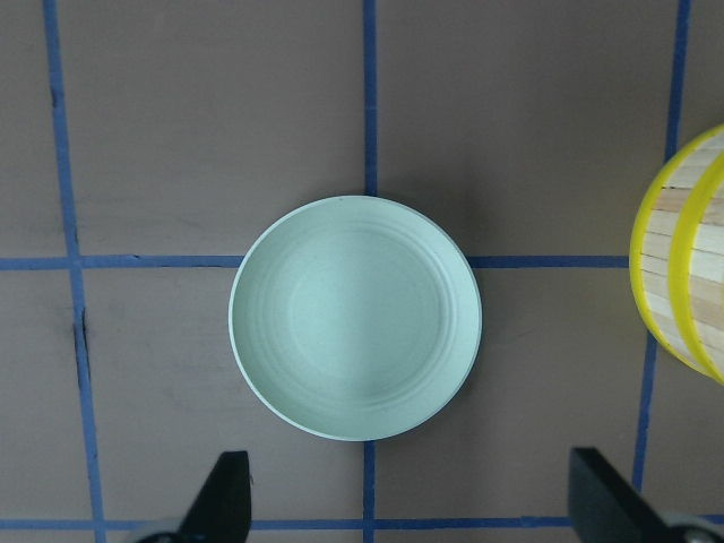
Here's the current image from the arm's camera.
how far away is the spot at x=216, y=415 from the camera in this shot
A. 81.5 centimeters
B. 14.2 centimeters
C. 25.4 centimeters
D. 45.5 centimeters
D.
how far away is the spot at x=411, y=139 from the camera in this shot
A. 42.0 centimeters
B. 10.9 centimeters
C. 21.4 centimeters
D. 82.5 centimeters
A.
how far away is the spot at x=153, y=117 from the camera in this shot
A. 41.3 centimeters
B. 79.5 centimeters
A.
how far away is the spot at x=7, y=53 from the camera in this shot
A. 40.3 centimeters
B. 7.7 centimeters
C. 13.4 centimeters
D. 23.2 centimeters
A.
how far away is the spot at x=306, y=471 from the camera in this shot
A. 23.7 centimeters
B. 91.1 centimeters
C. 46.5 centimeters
C.
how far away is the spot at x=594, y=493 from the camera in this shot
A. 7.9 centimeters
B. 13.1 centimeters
B.
